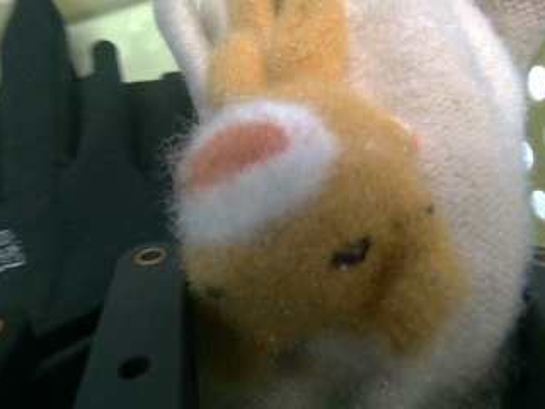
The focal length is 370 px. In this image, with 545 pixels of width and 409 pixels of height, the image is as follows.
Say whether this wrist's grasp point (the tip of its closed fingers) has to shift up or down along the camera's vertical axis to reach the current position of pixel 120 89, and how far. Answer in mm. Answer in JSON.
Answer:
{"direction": "up", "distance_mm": 35}

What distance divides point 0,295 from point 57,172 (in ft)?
0.139

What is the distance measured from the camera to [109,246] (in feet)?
0.386

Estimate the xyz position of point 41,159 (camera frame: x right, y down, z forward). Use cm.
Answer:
(-7.6, -1.5, 12.8)

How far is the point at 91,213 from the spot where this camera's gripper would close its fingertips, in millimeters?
71

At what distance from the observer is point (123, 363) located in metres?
0.056

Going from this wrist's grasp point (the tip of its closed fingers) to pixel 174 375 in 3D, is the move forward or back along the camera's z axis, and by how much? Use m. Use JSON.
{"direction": "back", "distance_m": 0.054}

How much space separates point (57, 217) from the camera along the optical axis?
0.122 m

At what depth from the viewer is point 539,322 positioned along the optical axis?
5.8 centimetres

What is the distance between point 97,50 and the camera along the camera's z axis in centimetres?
13.7

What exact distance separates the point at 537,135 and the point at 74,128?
0.481 feet

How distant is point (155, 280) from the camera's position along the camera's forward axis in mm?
75

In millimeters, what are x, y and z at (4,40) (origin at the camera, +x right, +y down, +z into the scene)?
(-103, -63, 150)

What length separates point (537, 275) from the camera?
6.7cm

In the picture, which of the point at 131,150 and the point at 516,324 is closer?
the point at 516,324

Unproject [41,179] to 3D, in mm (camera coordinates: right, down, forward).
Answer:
(-75, -8, 126)

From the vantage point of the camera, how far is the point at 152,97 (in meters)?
0.135

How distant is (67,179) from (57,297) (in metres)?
0.037

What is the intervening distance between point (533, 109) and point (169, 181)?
0.351 feet

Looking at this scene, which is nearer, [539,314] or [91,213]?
[539,314]

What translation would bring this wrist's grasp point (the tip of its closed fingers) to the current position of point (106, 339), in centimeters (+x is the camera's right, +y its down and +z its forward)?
(-3.9, 2.6, -4.7)

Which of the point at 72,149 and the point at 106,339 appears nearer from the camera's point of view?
the point at 106,339

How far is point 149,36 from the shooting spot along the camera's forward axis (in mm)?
160

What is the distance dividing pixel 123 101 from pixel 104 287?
6.2cm
